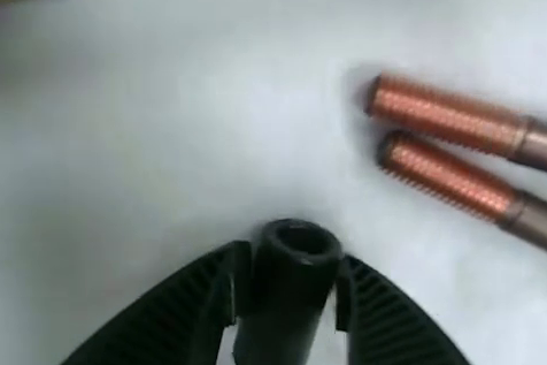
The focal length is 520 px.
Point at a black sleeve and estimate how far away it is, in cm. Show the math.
Location: (285, 313)
Endpoints: (244, 290), (320, 313)
Size in pixels = √((320 - 244)² + (313 - 290)²) = 79 px
True size ≈ 1.8 cm
Depth = focal length × true size / size in pixels = 520 × 1.8 / 79 = 11.8 cm
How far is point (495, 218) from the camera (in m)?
0.10
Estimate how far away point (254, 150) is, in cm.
10.9
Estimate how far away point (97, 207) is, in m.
0.12
